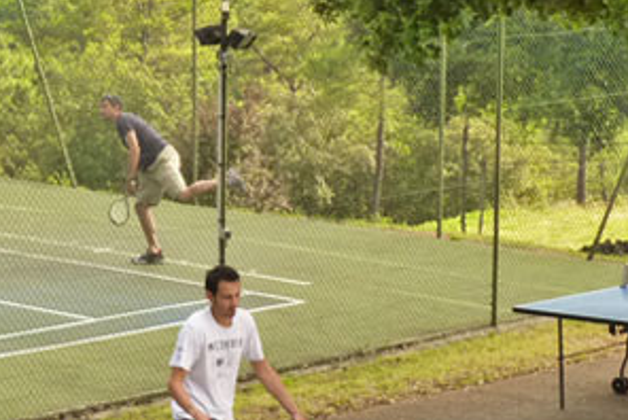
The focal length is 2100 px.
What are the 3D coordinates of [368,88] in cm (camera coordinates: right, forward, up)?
(143, 5543, 322)

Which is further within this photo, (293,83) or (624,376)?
(293,83)

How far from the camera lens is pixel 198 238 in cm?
2660

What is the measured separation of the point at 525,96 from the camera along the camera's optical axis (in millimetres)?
30252

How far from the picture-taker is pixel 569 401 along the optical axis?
17693mm

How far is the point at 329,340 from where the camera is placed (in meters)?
20.4

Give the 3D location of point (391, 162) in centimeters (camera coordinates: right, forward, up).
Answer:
(153, 4147, 94)

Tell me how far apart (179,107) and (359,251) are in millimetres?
23990

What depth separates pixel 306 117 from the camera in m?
45.5

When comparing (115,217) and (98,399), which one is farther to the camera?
(115,217)

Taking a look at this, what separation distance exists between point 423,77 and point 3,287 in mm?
15198

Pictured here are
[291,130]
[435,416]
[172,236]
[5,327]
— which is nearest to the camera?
[435,416]

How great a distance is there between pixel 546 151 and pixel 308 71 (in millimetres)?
29603

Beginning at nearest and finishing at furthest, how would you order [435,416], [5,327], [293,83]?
[435,416], [5,327], [293,83]

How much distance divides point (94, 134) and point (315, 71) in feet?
47.9

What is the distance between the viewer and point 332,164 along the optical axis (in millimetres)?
42813

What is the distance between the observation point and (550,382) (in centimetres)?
1846

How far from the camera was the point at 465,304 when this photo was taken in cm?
2235

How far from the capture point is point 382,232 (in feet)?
91.5

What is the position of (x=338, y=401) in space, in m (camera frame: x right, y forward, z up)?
(0.20, 17.48, -1.60)

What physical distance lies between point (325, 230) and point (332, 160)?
14.8 meters

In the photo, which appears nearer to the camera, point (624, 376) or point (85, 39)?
point (624, 376)

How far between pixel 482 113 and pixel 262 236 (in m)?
9.22
